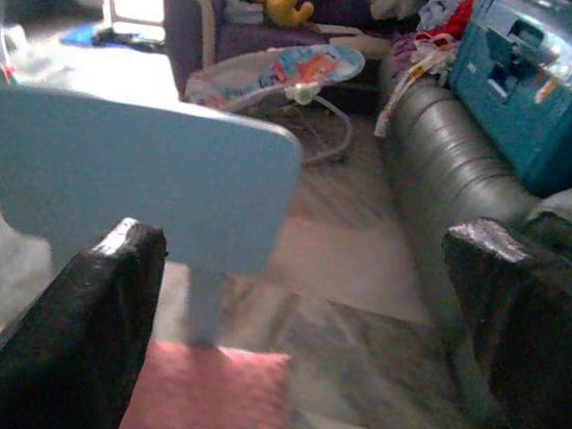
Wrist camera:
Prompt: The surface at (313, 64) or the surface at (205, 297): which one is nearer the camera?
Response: the surface at (205, 297)

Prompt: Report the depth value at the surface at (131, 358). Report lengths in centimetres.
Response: 8.2 cm

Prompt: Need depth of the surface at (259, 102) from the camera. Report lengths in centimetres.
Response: 140.4 cm

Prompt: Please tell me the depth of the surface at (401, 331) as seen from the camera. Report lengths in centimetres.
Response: 103.8 cm

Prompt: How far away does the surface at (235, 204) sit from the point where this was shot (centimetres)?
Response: 47.0 cm

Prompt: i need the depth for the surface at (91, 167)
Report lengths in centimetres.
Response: 46.3 cm

